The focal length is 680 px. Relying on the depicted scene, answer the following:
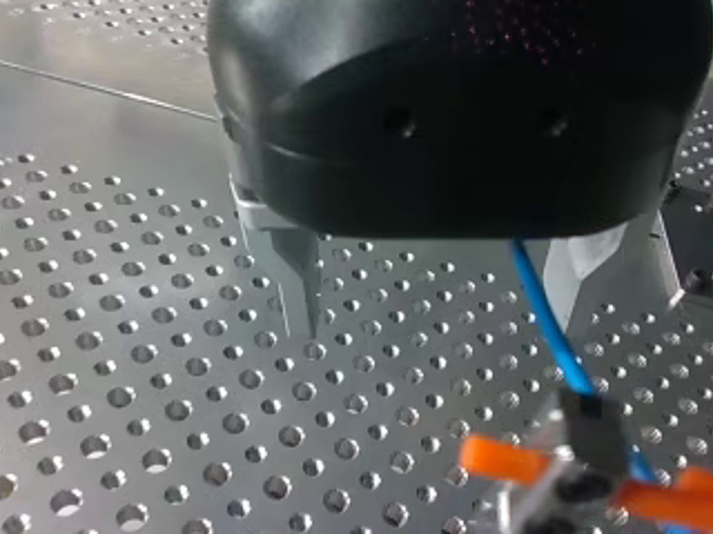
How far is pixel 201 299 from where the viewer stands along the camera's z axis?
0.908ft

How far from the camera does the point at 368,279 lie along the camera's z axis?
0.993ft

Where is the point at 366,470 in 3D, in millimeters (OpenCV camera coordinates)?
(3, 71, 233)

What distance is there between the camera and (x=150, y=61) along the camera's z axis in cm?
40.0

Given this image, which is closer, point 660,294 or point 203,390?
point 203,390

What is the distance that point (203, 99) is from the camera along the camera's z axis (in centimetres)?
38.2

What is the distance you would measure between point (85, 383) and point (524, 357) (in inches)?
6.77

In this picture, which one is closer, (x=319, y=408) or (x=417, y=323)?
(x=319, y=408)

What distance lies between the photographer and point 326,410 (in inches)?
9.76

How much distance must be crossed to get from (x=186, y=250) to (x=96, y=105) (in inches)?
4.57

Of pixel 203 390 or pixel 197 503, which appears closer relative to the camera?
pixel 197 503

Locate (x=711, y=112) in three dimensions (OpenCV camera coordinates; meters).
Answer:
(0.265, -0.116, 0.501)

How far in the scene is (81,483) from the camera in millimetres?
212

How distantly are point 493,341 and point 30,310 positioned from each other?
0.183 metres

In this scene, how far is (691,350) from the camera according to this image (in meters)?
0.308

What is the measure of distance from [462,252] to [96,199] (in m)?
0.169

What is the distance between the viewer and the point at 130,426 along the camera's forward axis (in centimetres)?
23.1

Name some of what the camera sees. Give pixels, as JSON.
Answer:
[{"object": "blue cable", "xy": [544, 328]}, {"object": "clip", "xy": [591, 439]}]
